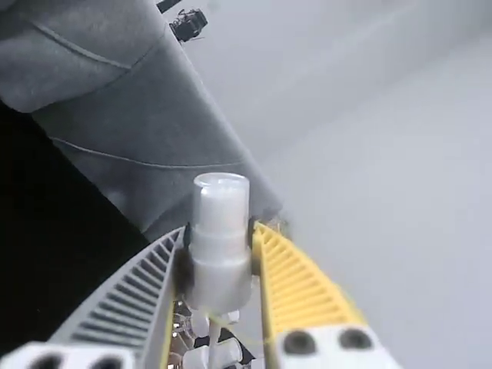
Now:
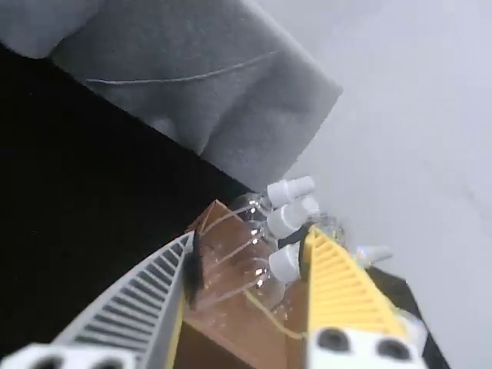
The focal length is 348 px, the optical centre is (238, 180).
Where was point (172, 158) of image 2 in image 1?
[116, 231]
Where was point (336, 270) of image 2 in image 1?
on the gripper
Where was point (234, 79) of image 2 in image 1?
[193, 175]
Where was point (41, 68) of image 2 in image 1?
[20, 121]
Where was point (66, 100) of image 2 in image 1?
[34, 154]
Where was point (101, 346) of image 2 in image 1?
on the gripper
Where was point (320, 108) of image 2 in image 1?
[262, 216]
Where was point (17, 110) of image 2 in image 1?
out of view
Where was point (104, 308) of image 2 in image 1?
on the gripper
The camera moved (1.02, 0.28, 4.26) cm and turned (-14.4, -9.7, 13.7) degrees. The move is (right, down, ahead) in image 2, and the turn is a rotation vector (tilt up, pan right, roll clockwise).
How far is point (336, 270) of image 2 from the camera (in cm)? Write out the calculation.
Match in image 1: it moves with the camera, so can't triangulate
Depth by eye ~ 10.3 cm
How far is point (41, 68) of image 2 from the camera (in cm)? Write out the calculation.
Match in image 1: (20, 121)
Lens distortion: small
With the camera's turn undone = (20, 121) rotated by (14.4, 9.7, -13.7) degrees = (68, 82)
Disparity in x = 68 - 41 = 27 px
Pixels from centre = 68 - 238 = -170 px
Depth = (focal length * move right - pixels from centre * move ahead) / disparity = (348 * 1.02 - (-170) * 4.26) / 27 = (354.96 - (-724.2)) / 27 = 1079.16 / 27 = 40.0 cm
